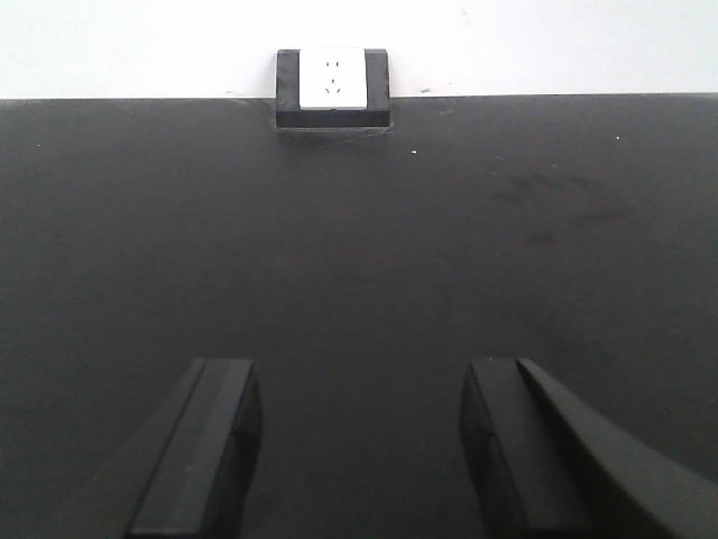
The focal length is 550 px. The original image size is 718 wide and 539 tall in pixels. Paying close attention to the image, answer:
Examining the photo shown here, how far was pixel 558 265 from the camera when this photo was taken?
0.511 metres

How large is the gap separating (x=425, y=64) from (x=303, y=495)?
0.592 meters

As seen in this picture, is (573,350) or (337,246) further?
(337,246)

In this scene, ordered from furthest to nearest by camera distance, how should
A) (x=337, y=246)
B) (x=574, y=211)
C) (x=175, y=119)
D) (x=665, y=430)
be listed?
(x=175, y=119), (x=574, y=211), (x=337, y=246), (x=665, y=430)

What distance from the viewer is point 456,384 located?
0.408m

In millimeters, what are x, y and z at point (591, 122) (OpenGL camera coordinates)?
(301, 166, -725)

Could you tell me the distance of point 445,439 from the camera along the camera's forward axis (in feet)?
1.222

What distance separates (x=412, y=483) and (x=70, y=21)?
0.682 m

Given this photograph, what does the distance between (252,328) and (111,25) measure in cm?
48.8

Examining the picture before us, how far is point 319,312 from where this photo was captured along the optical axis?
462 millimetres

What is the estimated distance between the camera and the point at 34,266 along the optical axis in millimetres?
501

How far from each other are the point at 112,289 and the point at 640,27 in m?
0.714

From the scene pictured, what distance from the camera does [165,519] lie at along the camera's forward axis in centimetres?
7.3

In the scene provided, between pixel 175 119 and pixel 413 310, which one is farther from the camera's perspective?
pixel 175 119

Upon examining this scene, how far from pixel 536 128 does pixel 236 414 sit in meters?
0.688

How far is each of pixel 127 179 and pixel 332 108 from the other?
10.12 inches

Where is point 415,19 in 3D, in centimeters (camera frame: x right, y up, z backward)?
(7.2, 29.7, -71.7)

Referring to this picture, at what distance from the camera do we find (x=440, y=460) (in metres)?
0.361

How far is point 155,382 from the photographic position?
406 millimetres

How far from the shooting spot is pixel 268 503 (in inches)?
13.34

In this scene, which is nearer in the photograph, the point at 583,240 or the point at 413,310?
the point at 413,310

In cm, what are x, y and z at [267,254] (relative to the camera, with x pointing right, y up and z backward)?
(-8.6, -0.4, -51.8)

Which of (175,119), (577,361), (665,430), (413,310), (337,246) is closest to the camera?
(665,430)
